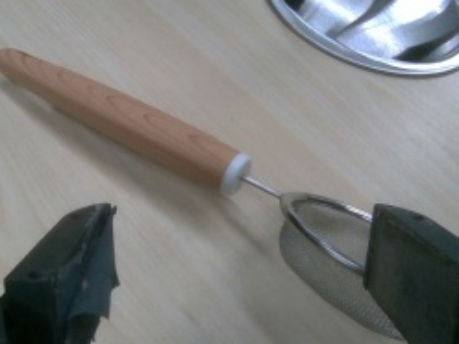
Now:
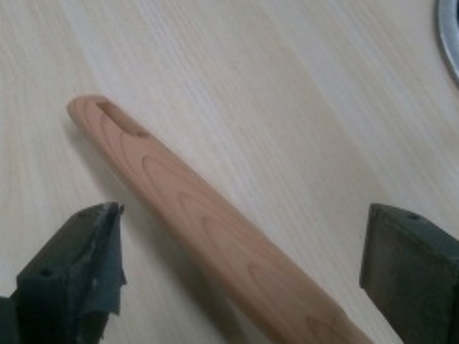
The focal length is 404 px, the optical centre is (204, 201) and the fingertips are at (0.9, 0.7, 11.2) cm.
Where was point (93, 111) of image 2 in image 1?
[14, 54]
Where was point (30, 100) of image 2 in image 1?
out of view
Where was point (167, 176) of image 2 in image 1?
[78, 79]
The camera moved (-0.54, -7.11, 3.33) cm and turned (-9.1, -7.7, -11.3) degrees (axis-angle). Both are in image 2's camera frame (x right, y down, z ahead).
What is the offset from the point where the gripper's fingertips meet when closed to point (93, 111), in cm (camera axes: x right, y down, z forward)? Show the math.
In image 1: (14, 54)
Lens distortion: small
Corrected for the turn = (14, 54) rotated by (9.1, 7.7, 11.3) degrees = (103, -45)
Disparity in y = -45 − 111 = -156 px
Pixels from centre = -45 − 201 = -246 px
Depth = (focal length × move down − pixels from centre × move ahead) ÷ disparity = (404 × (-7.11) − (-246) × 3.33) ÷ (-156) = (-2872.44 − (-819.18)) ÷ (-156) = -2053.26 ÷ (-156) = 13.2 cm
Right of the camera = (x − centre x) × depth ÷ focal length = (93 − 204) × 13.2 ÷ 404 = -3.6 cm
Down from the camera = (y − centre y) × depth ÷ focal length = (111 − 201) × 13.2 ÷ 404 = -2.9 cm
Offset = (right, down, depth) − fingertips = (-3.6, -2.9, 13.2) − (0.9, 0.7, 11.2) = (-4.5, -3.6, 2.0) cm
Between the fingers? no
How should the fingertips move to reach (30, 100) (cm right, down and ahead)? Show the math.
In image 1: out of view, so can't triangulate
Estimated depth ≈ 14.7 cm
Right of the camera = (x − centre x) × depth ÷ focal length = (30 − 204) × 14.7 ÷ 404 = -6.3 cm
Down from the camera = (y − centre y) × depth ÷ focal length = (100 − 201) × 14.7 ÷ 404 = -3.7 cm
Offset = (right, down, depth) − fingertips = (-6.3, -3.7, 14.7) − (0.9, 0.7, 11.2) = (-7.2, -4.4, 3.5) cm
Between the fingers? no
